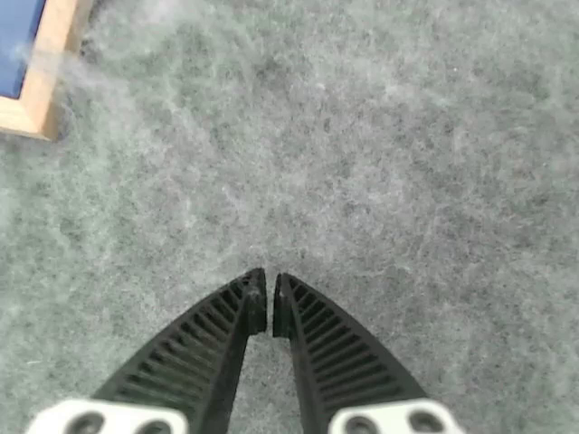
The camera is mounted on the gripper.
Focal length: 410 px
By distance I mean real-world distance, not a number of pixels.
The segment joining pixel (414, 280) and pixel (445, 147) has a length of 47 millimeters.
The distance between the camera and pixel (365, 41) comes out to 143 millimeters.
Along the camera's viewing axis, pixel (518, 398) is 136 millimeters out.
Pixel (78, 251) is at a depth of 133 millimeters.
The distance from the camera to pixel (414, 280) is 138 millimeters.
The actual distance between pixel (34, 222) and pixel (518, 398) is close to 169 millimeters.
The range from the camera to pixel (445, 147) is 142 millimeters.
